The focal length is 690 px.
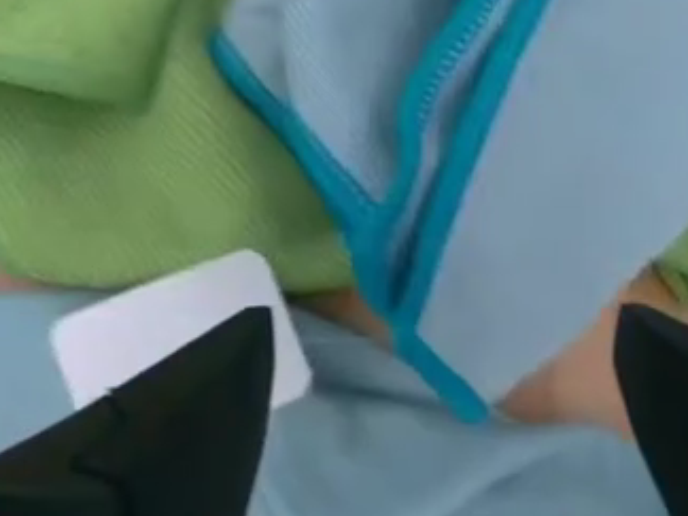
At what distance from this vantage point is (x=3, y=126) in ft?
0.510

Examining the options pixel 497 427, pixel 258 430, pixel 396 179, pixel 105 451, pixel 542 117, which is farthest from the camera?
pixel 497 427

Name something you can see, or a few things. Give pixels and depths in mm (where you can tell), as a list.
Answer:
- folded blue towel (633, 66): 159 mm
- white label (173, 332)

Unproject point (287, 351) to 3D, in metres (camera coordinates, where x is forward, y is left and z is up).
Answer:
(0.157, 0.012, -0.021)

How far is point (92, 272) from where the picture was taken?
0.155 m

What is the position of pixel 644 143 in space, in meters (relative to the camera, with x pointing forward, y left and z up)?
(0.161, -0.073, 0.028)

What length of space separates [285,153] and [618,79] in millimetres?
82

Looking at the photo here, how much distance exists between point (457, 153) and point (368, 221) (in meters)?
0.023

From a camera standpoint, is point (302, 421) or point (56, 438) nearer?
point (56, 438)

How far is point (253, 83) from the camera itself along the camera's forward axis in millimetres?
162

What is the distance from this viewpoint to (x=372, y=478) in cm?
15.9

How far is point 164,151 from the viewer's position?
6.33 inches

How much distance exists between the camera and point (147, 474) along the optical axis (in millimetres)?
64

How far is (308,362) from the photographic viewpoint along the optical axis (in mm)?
166

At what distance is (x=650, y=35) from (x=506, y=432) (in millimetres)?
104

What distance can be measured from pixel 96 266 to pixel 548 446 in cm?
11.8

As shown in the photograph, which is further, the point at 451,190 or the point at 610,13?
the point at 610,13

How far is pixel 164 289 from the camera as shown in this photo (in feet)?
0.515
